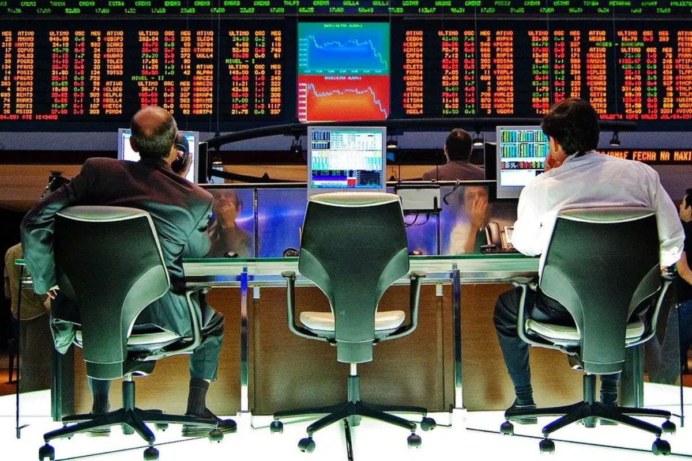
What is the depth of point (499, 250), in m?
3.771
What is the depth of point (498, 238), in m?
3.879
